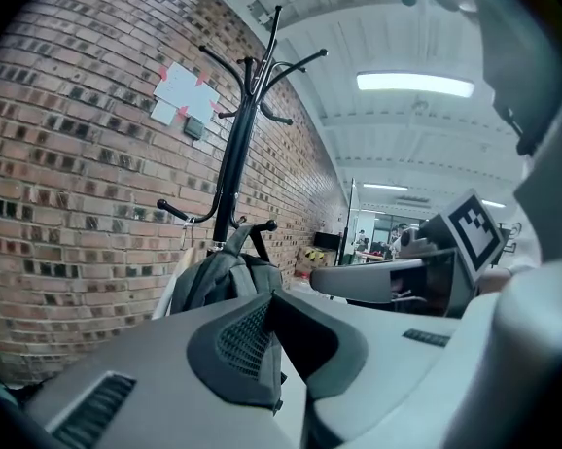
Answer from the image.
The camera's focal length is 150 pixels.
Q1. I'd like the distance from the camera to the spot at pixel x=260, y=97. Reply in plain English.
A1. Around 30.5 cm.

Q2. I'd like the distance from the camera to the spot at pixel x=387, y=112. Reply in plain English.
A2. Around 150.1 cm.

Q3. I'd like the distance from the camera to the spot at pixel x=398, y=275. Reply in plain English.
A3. Around 9.5 cm.

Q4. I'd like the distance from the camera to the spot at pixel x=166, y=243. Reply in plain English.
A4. Around 52.1 cm.

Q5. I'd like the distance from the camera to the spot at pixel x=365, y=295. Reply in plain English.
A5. Around 9.9 cm.

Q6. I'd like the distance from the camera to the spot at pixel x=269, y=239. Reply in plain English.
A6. Around 121.3 cm.

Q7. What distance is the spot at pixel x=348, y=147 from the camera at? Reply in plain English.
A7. The camera is 257.6 cm from the spot at pixel x=348, y=147.

